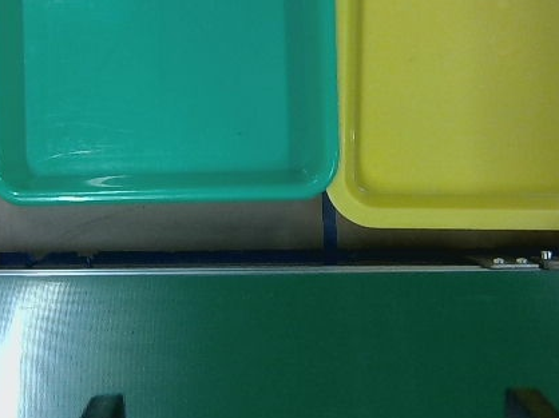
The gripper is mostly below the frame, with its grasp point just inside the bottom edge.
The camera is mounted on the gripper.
Centering the tool tip on the green tray at (159, 42) calls for a sideways translation of 9 cm to the left.
The forward distance from the fingertips along the gripper's pointing direction to the green tray at (159, 42) is 31 cm.
To bring the jaws onto the green tray at (159, 42) vertically in the wrist view, the gripper should travel 13 cm up.
